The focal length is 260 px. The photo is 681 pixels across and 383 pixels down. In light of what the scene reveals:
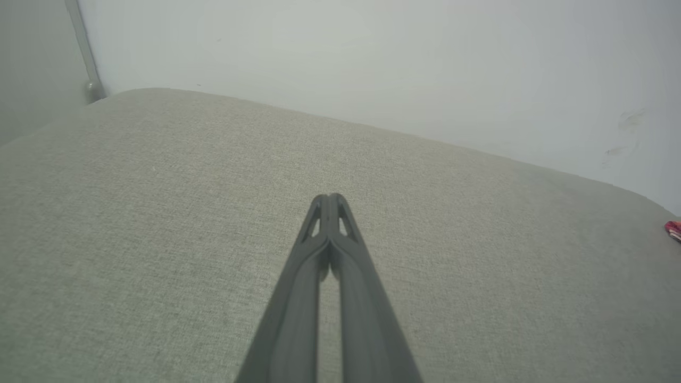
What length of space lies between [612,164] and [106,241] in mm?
1090

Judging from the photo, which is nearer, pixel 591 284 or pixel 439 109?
pixel 591 284

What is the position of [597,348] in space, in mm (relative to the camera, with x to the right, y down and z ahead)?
(218, 141, 207)

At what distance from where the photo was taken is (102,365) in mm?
141

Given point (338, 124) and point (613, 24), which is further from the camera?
point (613, 24)

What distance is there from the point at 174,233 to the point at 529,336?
11.79 inches

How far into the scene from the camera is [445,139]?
27.60 inches

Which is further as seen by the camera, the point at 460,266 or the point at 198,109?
the point at 198,109

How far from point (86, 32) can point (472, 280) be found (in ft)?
3.136

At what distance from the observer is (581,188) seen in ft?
1.468

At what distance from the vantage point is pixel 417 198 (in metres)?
0.308

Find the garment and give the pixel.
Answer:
(673, 229)

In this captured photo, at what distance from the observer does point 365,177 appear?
0.323m

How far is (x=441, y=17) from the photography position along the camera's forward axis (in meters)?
0.542

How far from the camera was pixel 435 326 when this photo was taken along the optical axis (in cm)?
19.6

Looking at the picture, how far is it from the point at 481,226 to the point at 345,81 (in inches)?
18.83

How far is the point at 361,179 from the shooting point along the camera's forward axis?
12.50 inches

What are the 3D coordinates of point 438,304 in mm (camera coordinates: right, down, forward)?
(79, 98, 209)
